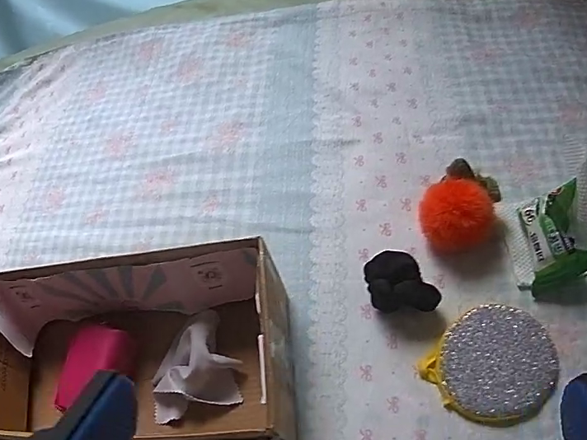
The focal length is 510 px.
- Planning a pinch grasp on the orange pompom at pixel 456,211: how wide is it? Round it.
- About 7 cm
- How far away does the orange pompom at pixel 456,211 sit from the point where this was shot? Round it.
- About 46 cm
